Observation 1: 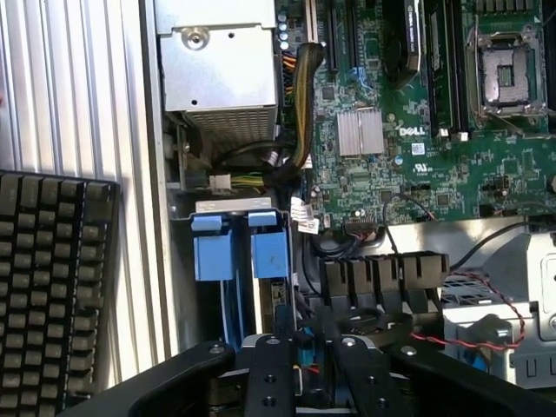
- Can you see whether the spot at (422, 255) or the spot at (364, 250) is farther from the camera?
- The spot at (364, 250)
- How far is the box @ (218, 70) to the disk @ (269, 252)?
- 0.108 m
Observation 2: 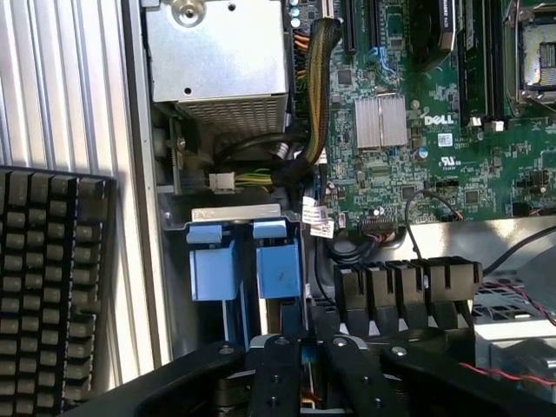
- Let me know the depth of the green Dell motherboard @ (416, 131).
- 0.306 m
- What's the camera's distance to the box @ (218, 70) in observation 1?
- 0.191 m
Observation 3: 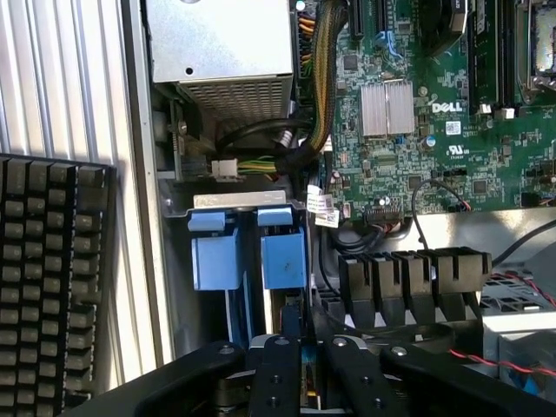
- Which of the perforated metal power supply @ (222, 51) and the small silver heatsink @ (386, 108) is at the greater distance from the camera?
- The small silver heatsink
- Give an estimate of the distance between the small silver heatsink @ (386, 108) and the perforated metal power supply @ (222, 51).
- 0.183 m
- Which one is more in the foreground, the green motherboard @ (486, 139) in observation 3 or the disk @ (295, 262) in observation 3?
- The disk
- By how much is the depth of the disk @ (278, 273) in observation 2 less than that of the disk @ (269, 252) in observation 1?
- 0.030 m
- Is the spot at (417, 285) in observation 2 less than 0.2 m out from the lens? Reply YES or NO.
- NO
